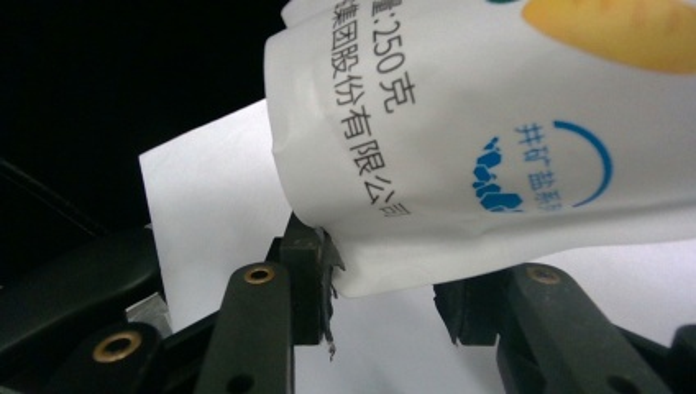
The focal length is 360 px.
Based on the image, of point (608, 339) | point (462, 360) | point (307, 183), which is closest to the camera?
point (608, 339)

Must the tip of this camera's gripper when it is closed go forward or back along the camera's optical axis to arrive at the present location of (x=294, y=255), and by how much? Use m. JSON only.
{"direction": "back", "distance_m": 0.036}

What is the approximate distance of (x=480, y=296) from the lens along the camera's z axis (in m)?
0.077

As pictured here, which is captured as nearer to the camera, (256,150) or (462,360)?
(462,360)

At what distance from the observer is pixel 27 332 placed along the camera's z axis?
25.6 centimetres

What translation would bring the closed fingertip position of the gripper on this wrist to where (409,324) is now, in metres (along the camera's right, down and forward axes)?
(0.018, 0.049, 0.041)

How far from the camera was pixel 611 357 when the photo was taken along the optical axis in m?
0.051

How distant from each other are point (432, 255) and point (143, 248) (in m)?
0.304

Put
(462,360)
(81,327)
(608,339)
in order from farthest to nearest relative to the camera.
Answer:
(81,327), (462,360), (608,339)

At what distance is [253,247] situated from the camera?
0.213 meters

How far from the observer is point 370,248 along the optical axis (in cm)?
8.1

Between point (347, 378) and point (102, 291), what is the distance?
234 millimetres

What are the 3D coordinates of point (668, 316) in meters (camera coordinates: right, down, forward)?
(0.120, 0.045, 0.133)

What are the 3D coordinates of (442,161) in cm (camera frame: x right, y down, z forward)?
(1.7, -0.6, 6.4)

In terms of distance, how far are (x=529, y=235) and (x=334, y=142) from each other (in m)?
0.041

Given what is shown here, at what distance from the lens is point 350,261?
8.3 cm

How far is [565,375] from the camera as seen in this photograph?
0.163 ft

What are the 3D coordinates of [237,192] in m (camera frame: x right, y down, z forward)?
(-0.080, -0.003, 0.259)

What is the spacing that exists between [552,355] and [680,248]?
0.147m

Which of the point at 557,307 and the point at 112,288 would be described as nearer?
the point at 557,307

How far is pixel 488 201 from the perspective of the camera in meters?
0.065

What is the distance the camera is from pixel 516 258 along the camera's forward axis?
0.067 meters

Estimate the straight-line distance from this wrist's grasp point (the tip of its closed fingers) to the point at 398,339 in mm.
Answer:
67

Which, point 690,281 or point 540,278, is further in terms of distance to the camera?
point 690,281

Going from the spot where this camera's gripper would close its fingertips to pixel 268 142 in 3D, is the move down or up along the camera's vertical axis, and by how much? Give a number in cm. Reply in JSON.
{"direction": "up", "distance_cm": 5.3}

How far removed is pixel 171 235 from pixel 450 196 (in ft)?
0.730

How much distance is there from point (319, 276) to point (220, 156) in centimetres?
25.4
